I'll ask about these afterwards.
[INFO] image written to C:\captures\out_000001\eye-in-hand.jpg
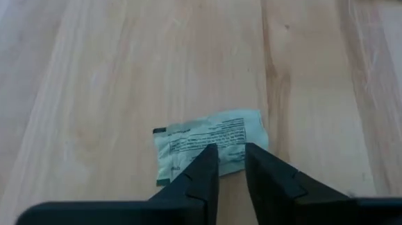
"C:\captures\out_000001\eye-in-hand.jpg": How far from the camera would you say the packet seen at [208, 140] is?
11.2 centimetres
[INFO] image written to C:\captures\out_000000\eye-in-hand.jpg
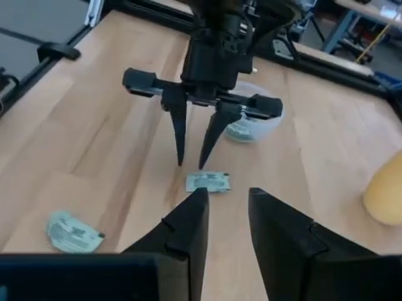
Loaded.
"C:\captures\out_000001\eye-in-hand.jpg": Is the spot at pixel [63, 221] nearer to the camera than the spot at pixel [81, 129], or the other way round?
the spot at pixel [63, 221]
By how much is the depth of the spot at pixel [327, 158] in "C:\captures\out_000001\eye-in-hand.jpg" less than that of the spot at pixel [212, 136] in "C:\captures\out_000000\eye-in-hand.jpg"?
20.8 centimetres
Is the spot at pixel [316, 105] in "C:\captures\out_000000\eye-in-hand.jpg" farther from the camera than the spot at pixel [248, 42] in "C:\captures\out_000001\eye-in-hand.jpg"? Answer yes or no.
yes
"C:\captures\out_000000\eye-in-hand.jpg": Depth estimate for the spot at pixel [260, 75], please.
60.5 centimetres
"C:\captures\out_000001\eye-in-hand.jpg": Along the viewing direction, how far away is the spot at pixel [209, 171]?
7.5 centimetres
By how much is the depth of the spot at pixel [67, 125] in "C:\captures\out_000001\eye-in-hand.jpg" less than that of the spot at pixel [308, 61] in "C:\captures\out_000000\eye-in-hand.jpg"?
56.4 centimetres
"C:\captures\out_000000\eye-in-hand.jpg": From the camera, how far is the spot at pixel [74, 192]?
28.9 centimetres
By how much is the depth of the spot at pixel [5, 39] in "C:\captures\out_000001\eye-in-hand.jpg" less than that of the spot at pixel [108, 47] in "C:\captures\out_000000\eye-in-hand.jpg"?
34.4 centimetres
